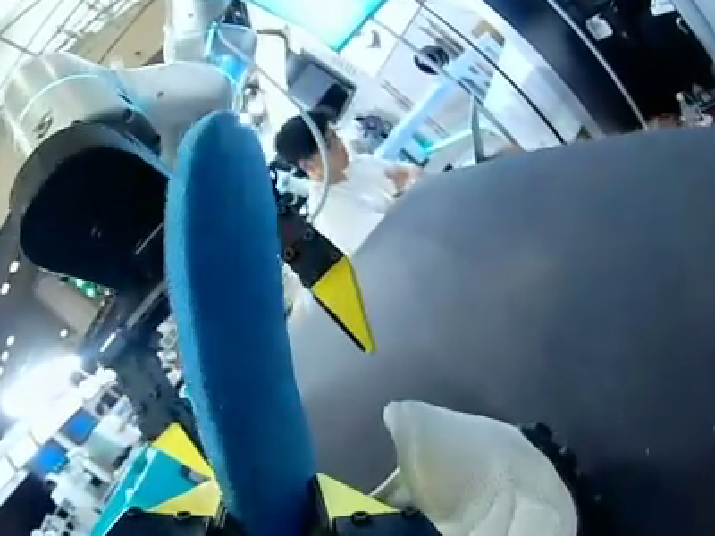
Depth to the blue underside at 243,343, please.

73 millimetres

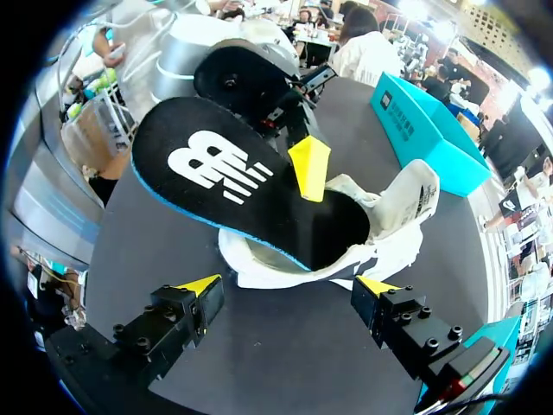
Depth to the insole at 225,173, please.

88 millimetres

